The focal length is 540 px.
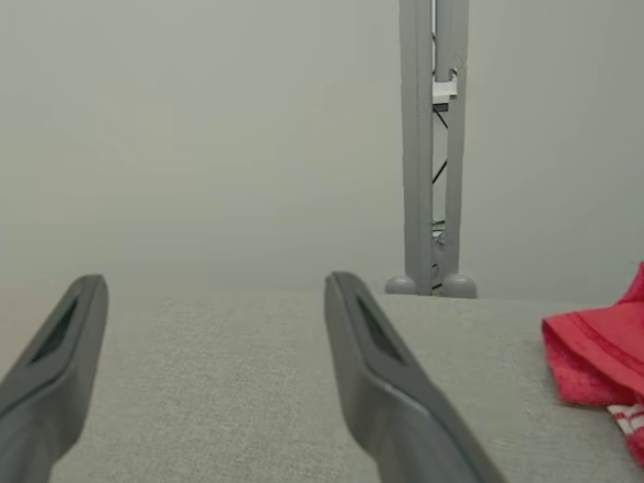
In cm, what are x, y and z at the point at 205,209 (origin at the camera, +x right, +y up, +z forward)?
(-16.7, 4.4, 76.5)

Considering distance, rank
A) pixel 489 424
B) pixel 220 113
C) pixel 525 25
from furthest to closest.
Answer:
pixel 220 113, pixel 525 25, pixel 489 424

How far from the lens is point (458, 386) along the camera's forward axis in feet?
1.144

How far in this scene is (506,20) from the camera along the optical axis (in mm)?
620

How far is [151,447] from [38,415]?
0.246 meters

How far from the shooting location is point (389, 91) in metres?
0.663

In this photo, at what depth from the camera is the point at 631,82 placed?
0.627 metres

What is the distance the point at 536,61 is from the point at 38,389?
658 mm

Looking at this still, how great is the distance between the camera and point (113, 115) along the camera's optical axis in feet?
2.380

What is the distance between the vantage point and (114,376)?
357mm

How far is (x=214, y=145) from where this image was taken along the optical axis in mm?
722

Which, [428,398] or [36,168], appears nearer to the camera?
[428,398]

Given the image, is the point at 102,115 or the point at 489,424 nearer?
the point at 489,424

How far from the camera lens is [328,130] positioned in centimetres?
69.2

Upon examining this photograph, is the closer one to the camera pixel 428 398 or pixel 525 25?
pixel 428 398

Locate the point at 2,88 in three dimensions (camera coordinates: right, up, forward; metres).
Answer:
(-0.482, 0.232, 0.732)

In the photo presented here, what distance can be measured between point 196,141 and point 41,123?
0.257 m

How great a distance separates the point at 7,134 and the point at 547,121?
0.746 metres

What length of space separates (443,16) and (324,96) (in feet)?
0.515

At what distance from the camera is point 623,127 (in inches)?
25.52

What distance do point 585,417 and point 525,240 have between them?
1.402 feet

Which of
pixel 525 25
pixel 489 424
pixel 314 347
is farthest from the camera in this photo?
pixel 525 25

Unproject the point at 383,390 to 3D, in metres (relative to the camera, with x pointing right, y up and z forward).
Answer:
(0.008, -0.021, 0.083)
